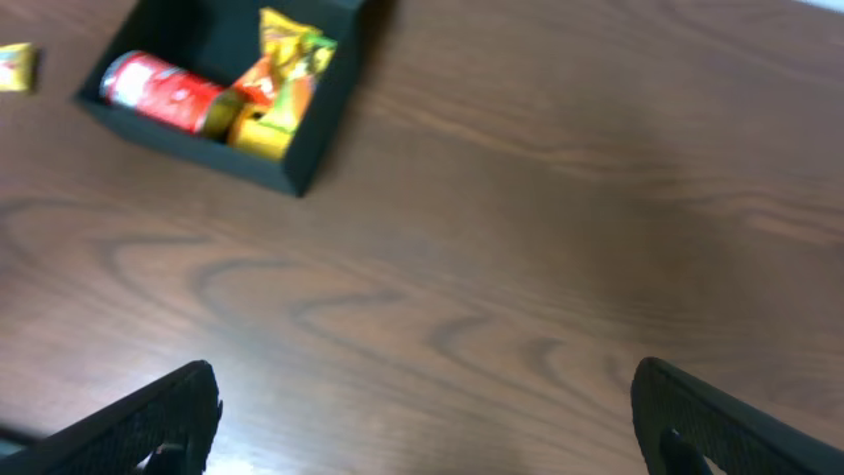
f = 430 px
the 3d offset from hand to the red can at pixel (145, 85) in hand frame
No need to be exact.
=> 0.25 m left, 0.04 m up, 0.33 m forward
